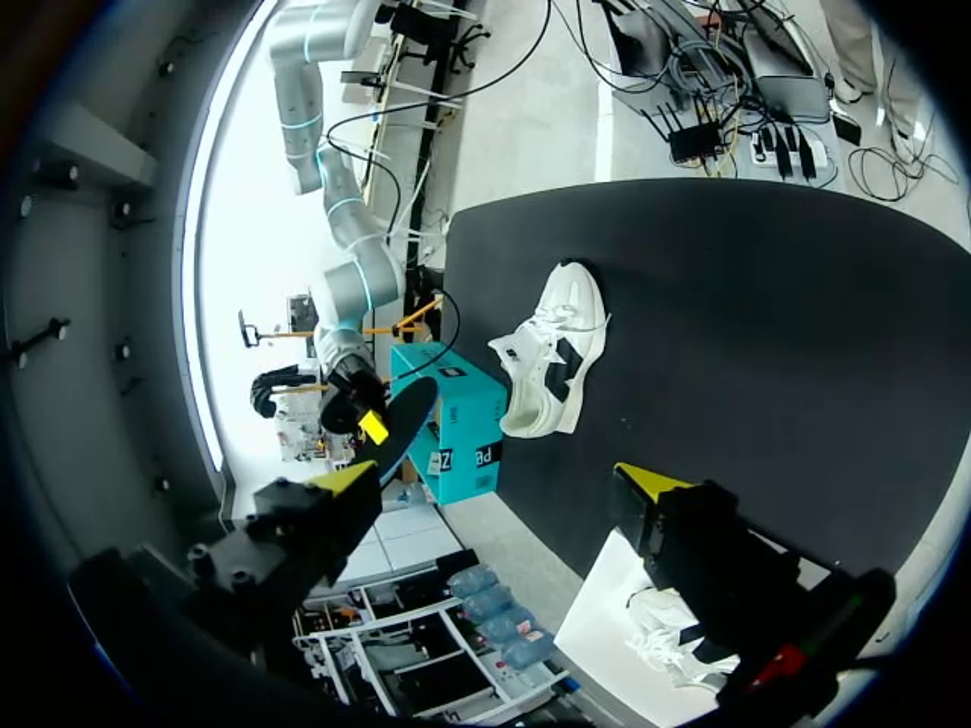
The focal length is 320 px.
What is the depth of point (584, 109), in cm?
124.9
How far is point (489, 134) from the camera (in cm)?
200.7
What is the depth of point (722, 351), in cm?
30.5
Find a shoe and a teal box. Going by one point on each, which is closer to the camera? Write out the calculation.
Shoe: at (554, 348), depth ≈ 45.3 cm
Teal box: at (457, 451), depth ≈ 66.2 cm
Compare the depths: 45.3 < 66.2
Answer: shoe
